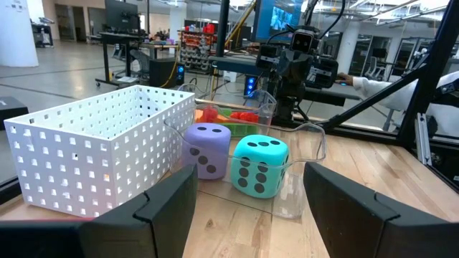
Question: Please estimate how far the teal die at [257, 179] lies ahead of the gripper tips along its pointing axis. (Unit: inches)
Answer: 8.7 inches

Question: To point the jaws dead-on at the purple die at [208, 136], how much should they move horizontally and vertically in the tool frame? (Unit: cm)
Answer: 5.0 centimeters to the left; 8.7 centimeters down

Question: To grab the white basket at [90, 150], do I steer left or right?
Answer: Left

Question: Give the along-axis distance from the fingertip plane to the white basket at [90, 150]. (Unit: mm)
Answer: 142 millimeters

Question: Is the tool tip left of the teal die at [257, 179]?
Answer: Yes

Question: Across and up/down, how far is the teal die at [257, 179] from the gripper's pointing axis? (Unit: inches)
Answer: 1.2 inches to the right; 5.5 inches down

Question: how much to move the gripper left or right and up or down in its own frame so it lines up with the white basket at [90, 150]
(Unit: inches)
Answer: 6.8 inches to the left; 2.1 inches down

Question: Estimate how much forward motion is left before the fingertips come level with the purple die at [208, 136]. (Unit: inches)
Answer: 10.6 inches

